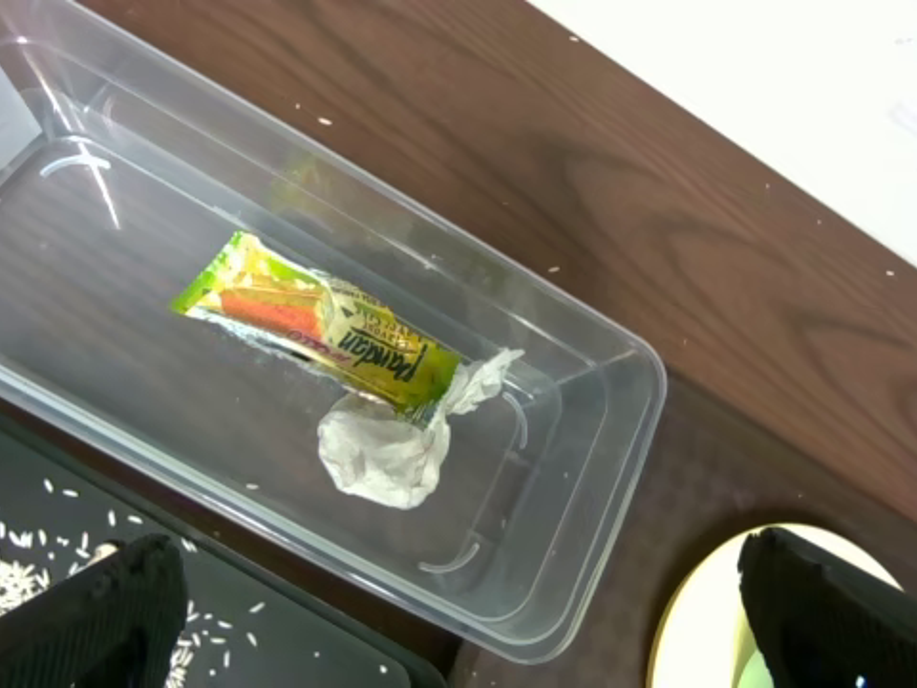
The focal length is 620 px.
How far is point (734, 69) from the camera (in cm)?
40.2
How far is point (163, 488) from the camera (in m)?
0.288
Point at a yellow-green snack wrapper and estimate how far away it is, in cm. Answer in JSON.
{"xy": [316, 318], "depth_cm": 29.9}
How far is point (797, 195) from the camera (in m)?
0.449
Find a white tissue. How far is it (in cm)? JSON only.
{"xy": [384, 455], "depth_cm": 28.5}
